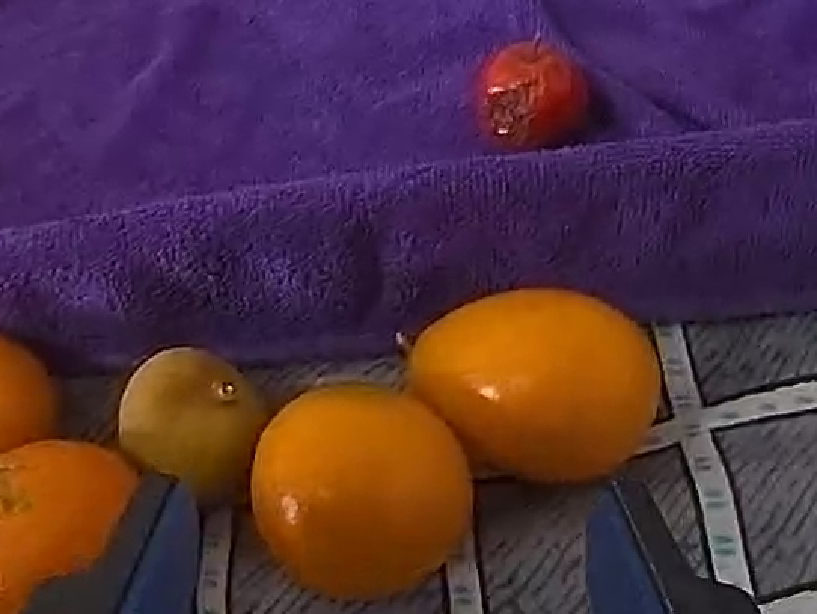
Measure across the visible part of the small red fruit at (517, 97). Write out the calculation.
True size: about 2.5 cm
Edges: (474, 102), (590, 89)
Apparent size = sqrt((590 - 474)^2 + (102 - 89)^2) = 117 px
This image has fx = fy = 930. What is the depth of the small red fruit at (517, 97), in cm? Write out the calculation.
Depth = focal length * true size / apparent size = 930 * 2.5 / 117 = 19.9 cm
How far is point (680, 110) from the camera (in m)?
0.197
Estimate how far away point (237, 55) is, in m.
0.245
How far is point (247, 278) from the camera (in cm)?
16.2
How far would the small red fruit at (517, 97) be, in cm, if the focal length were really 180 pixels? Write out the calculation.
Depth = focal length * true size / apparent size = 180 * 2.5 / 117 = 3.8 cm
